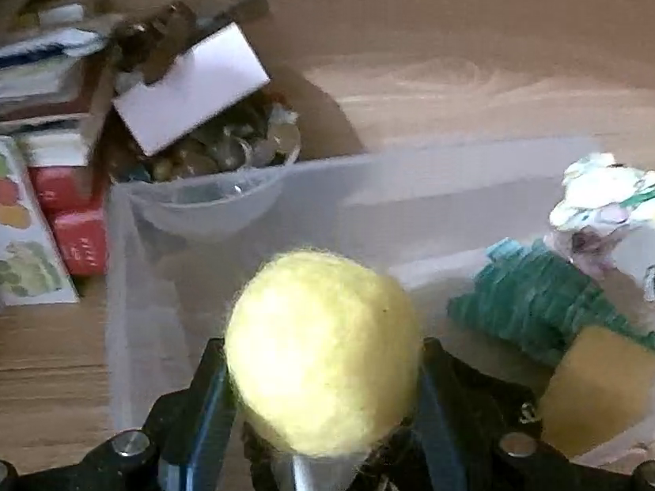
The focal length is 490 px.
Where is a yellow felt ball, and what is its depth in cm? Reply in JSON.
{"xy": [323, 341], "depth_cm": 9.8}
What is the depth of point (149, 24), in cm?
24.4
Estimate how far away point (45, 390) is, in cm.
20.0
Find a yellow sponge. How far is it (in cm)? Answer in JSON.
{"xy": [596, 394], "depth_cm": 14.4}
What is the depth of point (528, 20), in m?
0.313
